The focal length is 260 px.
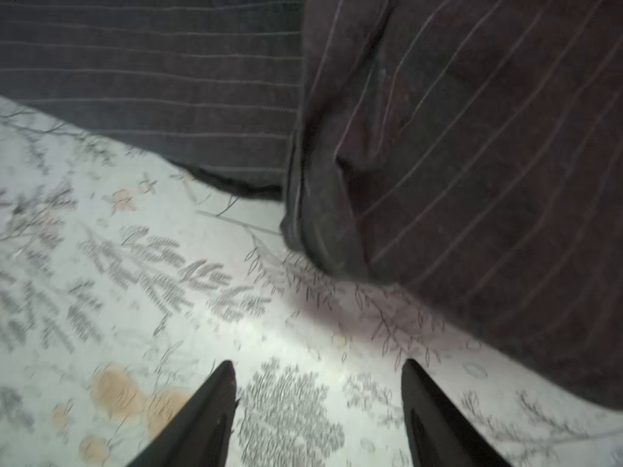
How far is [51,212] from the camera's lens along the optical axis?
5.92 inches

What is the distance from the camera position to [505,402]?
0.396ft

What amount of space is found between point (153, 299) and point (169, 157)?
72 mm

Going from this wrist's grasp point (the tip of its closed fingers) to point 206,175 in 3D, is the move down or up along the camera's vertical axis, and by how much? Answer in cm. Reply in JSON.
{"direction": "up", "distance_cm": 7.6}

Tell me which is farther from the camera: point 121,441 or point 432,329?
point 121,441

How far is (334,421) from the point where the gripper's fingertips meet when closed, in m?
0.06

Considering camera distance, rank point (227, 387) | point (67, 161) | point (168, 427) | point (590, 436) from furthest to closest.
point (67, 161), point (590, 436), point (227, 387), point (168, 427)

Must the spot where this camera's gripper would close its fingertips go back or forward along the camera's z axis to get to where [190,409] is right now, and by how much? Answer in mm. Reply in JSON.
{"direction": "back", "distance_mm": 23}

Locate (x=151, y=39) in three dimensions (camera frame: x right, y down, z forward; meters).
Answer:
(-0.075, -0.085, 0.123)

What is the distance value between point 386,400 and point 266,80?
152mm

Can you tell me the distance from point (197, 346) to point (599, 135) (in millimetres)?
196

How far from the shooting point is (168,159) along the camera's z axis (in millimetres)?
133

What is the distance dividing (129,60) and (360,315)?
0.16 meters

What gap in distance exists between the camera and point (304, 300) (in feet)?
0.43

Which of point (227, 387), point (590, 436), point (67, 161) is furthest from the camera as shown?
point (67, 161)

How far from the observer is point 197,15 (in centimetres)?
11.9

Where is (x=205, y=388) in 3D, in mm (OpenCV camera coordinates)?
(-32, 43, 80)

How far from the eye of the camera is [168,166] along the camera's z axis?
0.14m

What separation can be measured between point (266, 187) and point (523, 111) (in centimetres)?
10.7

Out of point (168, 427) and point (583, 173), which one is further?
point (583, 173)

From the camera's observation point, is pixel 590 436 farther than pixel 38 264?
No

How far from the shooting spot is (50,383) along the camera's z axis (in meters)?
0.16

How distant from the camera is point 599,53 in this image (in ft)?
0.30

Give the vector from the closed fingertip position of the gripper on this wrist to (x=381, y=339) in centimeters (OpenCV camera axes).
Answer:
(3.2, 0.0, 3.2)

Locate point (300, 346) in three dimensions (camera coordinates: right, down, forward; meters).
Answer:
(-0.005, 0.054, 0.134)

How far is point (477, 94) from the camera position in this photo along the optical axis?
92mm
